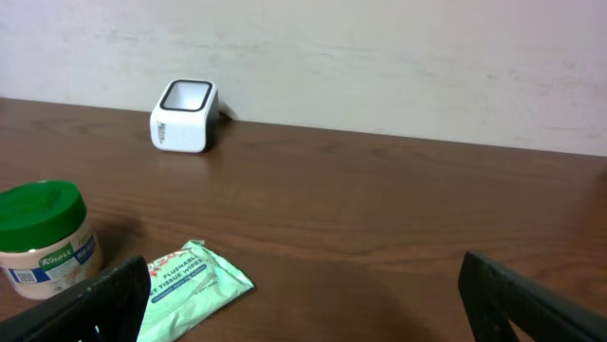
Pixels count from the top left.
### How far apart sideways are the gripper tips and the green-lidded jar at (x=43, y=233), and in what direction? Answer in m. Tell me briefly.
Close to 0.19 m to the left.

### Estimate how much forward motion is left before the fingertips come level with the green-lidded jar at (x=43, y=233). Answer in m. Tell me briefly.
That'd be 0.11 m.

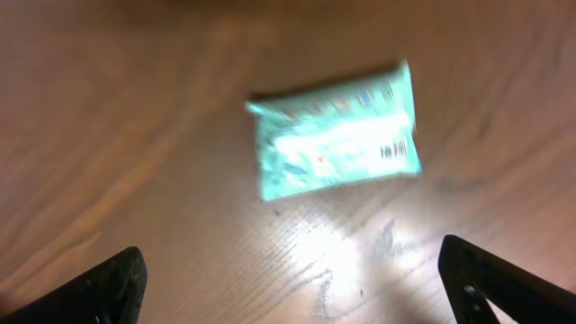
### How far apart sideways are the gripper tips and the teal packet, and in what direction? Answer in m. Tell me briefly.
Close to 0.04 m to the right.

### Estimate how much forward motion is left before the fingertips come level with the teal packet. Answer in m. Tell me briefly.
That'd be 0.14 m.

